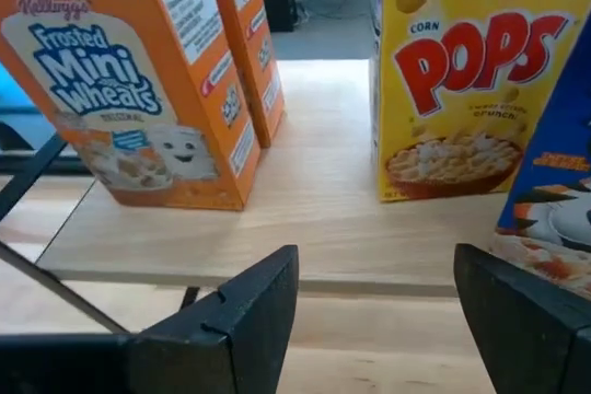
(1) Would you be wrong to say the yellow cereal box at pixel (x=470, y=58) is in neither the centre nor the left of the picture?
Solution: no
(2) Does the orange cardboard box at pixel (x=119, y=64) fall inside the right half of the frame?
Solution: no
